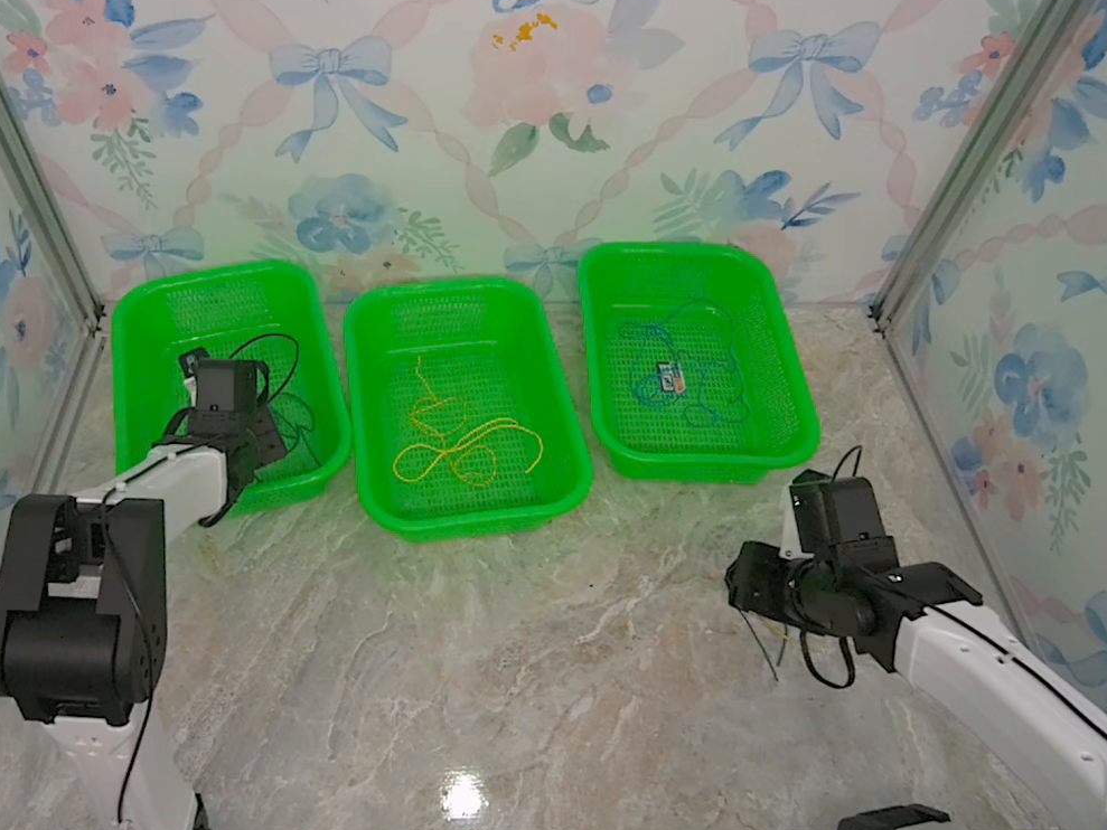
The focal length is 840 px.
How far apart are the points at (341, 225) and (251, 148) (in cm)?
16.4
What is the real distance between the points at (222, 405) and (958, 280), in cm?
96.5
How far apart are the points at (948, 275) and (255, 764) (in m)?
1.068
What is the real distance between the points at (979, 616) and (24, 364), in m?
1.084
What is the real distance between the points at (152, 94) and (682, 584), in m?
0.853
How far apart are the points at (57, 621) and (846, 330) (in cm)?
110.3
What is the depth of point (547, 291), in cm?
125.3
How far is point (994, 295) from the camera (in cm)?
104.6
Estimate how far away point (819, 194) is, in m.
1.114
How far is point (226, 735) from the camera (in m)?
0.850
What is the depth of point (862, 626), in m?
0.616
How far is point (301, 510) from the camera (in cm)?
101.4
